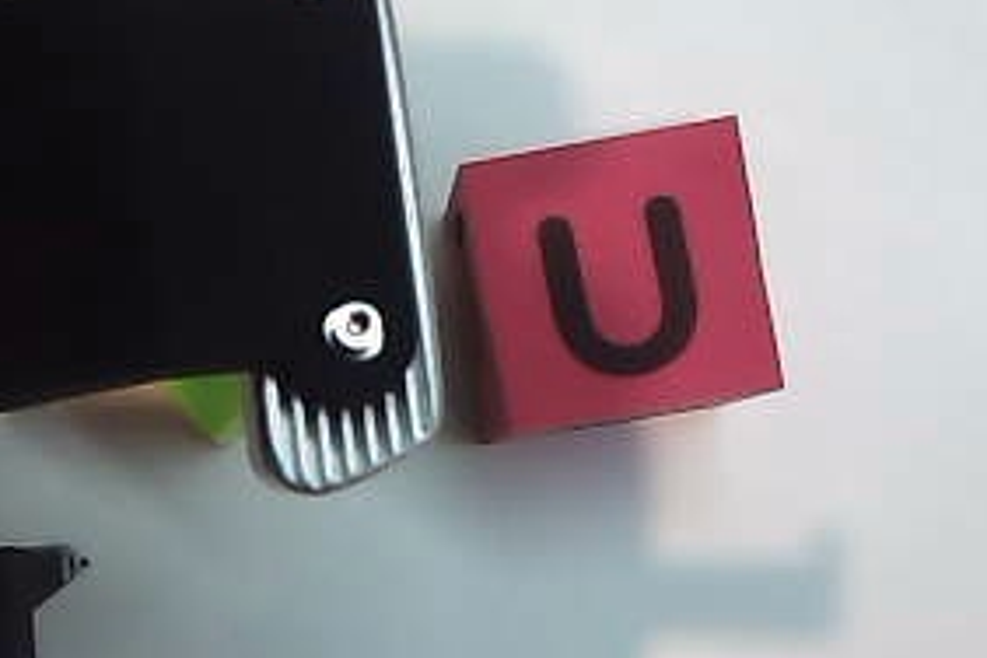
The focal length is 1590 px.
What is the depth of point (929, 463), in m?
0.332
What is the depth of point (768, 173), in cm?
33.7
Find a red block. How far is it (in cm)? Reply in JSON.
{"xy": [610, 250], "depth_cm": 28.5}
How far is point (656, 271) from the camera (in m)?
0.285
